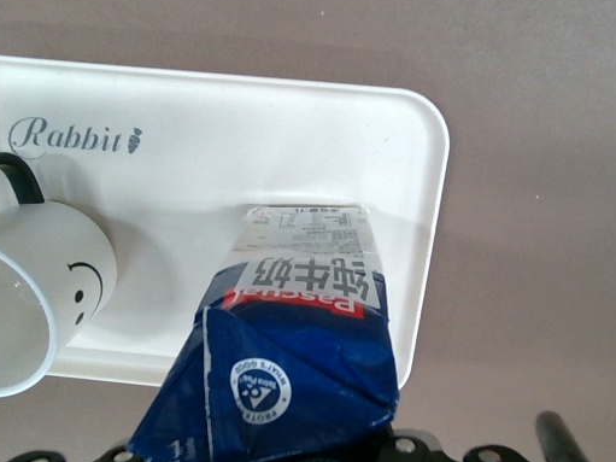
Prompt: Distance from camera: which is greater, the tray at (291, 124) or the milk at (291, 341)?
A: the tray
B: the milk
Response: A

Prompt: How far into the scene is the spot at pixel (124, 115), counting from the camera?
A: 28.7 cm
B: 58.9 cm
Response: A

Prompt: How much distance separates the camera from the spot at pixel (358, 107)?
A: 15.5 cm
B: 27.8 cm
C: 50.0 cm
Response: B

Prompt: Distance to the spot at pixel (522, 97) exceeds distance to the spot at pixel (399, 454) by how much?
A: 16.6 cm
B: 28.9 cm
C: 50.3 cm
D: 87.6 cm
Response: A

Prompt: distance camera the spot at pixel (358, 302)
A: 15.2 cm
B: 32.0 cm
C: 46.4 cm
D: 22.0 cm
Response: A

